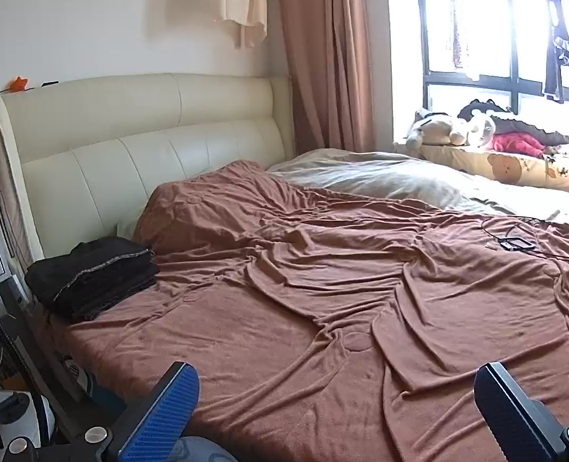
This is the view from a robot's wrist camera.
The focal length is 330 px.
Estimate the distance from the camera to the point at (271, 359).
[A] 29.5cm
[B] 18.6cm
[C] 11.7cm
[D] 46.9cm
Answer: D
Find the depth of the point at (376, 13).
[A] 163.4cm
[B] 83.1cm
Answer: A
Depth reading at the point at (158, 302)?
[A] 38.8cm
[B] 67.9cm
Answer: B
